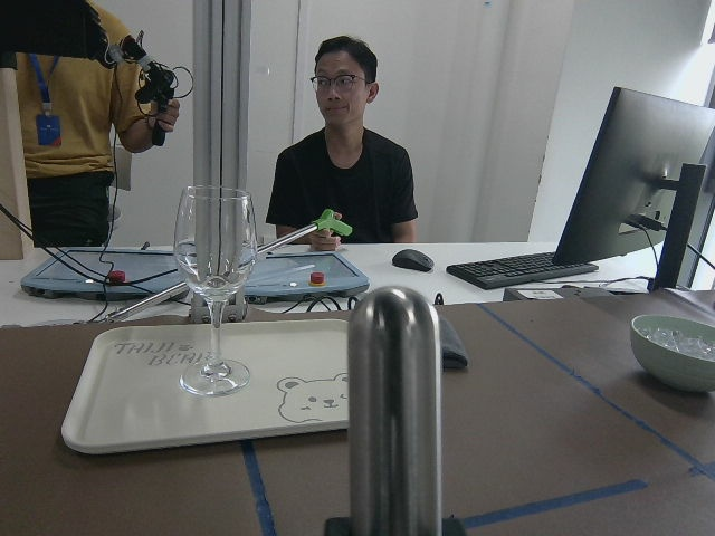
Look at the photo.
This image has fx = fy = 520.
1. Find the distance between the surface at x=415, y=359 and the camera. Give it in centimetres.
Around 10.5 centimetres.
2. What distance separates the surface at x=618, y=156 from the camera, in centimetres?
Around 91.5 centimetres.
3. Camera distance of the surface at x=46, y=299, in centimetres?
Around 94.8 centimetres.
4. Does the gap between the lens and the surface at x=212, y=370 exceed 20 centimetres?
Yes.
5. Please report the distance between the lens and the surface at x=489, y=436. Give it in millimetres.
Around 498 millimetres.
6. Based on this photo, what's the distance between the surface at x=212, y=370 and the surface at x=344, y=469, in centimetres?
Around 19.0 centimetres.
